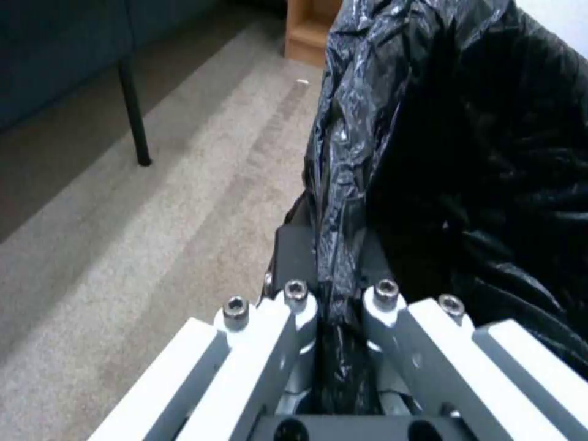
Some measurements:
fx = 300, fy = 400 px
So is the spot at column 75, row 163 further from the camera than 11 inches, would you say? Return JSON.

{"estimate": true}

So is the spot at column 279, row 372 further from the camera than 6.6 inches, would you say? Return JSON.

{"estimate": false}

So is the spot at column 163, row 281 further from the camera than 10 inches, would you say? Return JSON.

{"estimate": true}

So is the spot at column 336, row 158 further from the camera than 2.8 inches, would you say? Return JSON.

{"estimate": true}

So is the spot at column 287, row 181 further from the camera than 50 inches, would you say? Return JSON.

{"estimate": false}

